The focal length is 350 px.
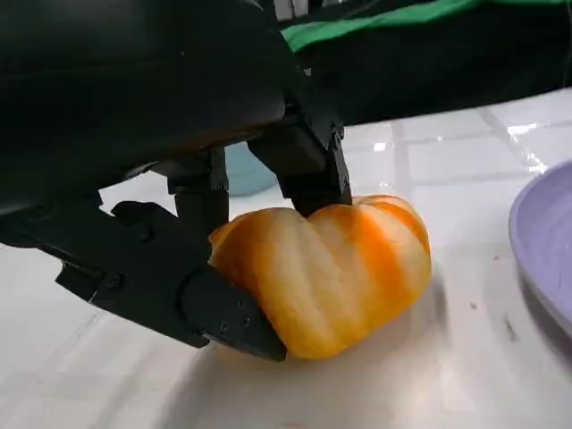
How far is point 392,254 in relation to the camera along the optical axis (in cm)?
12.5

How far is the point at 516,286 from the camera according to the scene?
15.7 centimetres

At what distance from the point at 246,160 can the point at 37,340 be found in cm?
18.6

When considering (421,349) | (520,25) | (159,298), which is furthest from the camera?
(520,25)

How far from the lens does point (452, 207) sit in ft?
0.741

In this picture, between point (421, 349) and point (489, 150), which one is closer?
point (421, 349)

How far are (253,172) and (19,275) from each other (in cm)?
20.5

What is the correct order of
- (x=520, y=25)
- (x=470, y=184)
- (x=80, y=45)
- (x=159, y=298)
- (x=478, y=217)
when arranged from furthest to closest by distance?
(x=520, y=25) > (x=470, y=184) > (x=478, y=217) > (x=159, y=298) > (x=80, y=45)

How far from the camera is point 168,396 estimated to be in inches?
5.77

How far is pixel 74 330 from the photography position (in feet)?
0.656

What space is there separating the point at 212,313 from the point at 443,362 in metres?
0.092

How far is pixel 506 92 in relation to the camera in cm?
52.1

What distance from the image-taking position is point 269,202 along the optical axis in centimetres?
29.3

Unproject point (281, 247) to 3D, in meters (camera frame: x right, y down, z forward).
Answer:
(-0.003, 0.010, 0.113)

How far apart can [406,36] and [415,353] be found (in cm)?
50.1

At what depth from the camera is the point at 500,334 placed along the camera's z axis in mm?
138

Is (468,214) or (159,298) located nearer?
(159,298)

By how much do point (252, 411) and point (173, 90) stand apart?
119mm

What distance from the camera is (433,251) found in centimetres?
19.2

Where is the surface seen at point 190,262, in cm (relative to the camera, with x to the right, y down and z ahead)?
(-2.6, 1.2, 9.2)

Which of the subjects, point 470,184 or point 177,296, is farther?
point 470,184

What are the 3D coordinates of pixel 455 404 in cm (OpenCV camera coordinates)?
(5.6, 6.4, 11.8)

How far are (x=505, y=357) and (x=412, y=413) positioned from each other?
0.042 meters
